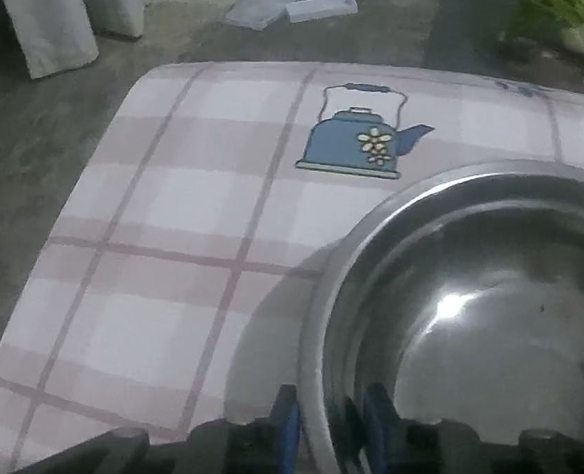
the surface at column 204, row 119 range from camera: 0.300 m
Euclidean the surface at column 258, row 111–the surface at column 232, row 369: 0.158 m
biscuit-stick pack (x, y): not found
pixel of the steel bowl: column 540, row 330
